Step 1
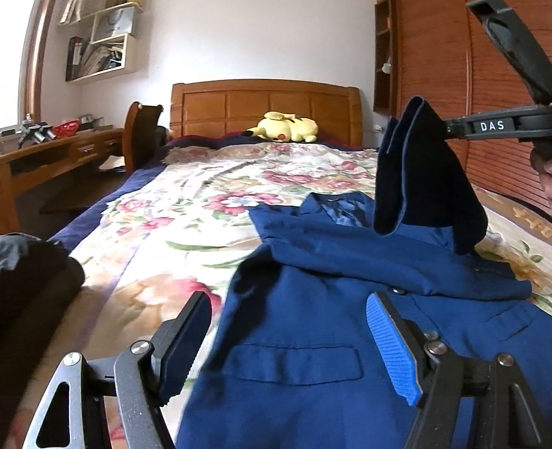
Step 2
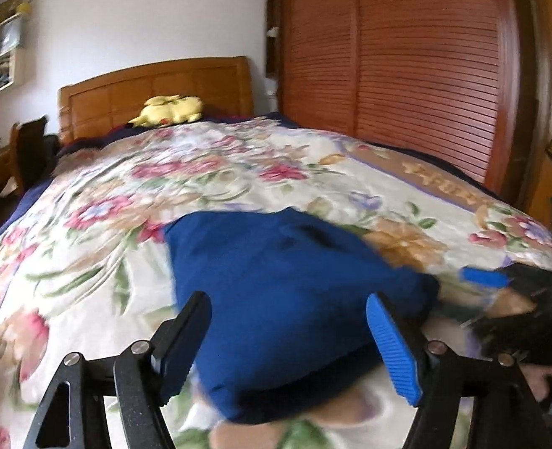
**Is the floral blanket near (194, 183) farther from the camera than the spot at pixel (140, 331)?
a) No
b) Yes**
b

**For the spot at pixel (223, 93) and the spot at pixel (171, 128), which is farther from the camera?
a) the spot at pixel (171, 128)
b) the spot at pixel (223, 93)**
b

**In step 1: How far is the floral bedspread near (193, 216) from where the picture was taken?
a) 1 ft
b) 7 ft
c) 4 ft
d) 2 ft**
d

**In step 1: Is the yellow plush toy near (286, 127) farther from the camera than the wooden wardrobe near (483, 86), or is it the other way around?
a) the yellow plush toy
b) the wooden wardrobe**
a

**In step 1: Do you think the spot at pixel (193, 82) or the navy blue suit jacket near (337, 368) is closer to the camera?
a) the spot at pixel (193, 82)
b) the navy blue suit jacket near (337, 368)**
b

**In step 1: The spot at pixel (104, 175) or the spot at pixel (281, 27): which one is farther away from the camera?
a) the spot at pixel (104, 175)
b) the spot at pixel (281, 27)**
b

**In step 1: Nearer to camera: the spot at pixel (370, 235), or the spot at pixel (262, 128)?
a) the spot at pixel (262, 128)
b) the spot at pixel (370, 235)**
b

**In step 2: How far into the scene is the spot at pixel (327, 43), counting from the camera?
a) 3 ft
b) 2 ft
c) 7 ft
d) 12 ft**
a

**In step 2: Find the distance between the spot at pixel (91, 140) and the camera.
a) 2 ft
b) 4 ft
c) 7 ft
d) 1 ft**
b

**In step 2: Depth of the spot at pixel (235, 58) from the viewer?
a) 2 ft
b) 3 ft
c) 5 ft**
c

